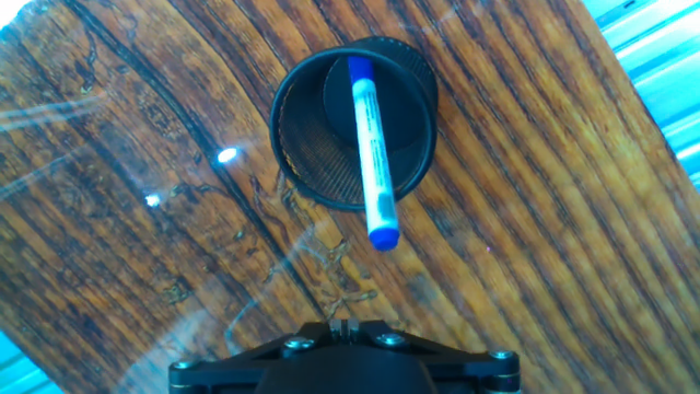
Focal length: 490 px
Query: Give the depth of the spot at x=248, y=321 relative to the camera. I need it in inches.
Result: 17.5 in
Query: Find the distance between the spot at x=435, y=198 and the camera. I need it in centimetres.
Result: 36.7 cm
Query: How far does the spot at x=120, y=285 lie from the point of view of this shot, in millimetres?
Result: 459 mm
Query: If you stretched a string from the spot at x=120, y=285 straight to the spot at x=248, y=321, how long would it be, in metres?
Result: 0.125 m
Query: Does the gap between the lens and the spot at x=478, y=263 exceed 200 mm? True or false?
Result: True
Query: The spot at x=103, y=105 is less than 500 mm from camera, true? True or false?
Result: True
